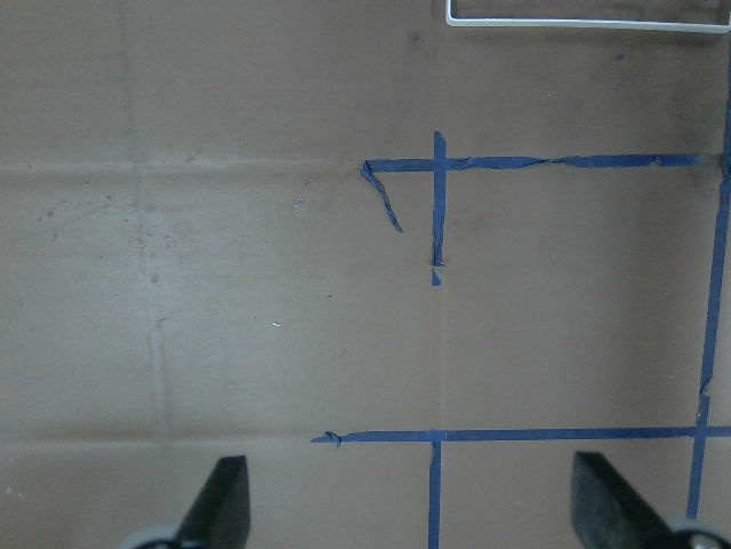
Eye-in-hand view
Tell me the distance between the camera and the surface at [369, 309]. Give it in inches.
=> 18.1 in
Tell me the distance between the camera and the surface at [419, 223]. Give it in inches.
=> 17.6 in
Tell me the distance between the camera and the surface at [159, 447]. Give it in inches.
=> 19.0 in
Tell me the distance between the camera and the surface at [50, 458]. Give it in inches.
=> 19.1 in
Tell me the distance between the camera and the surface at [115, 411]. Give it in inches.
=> 18.8 in
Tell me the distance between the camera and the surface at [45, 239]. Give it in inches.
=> 17.7 in
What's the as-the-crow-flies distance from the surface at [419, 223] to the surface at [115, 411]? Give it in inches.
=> 12.6 in
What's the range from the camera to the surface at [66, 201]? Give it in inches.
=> 17.5 in
